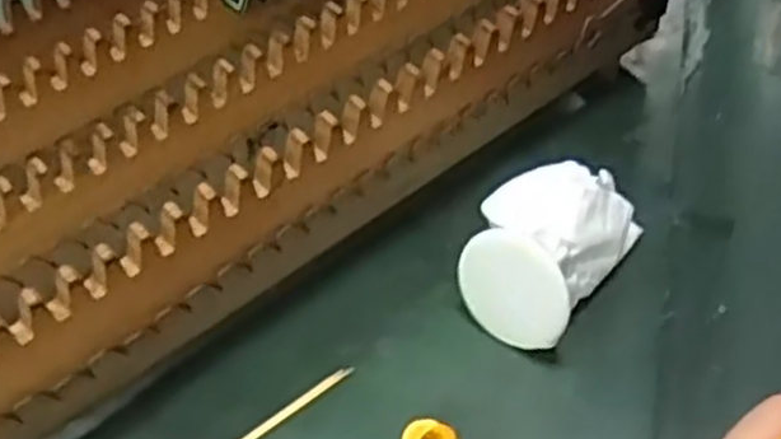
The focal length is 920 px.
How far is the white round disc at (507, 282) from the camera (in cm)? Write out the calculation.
Opposite edges: (517, 234), (517, 350)
Physical size ≈ 4.8 cm
Size in the image = 350 - 234 = 116 px
Distance = focal length · physical size / size in the image = 920 · 4.8 / 116 = 38.1 cm
